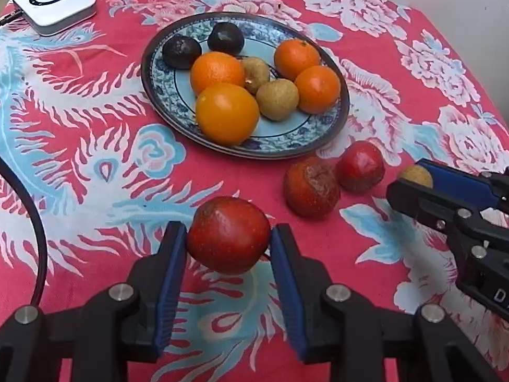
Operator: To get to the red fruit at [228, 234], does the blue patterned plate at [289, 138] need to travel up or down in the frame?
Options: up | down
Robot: down
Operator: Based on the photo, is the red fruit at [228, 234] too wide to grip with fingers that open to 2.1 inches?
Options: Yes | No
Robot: No
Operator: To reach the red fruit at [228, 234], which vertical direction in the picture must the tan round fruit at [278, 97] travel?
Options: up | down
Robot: down
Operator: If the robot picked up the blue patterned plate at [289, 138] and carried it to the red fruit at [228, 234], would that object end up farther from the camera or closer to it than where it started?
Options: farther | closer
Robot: closer
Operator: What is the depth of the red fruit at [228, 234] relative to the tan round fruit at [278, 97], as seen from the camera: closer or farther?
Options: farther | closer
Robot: closer
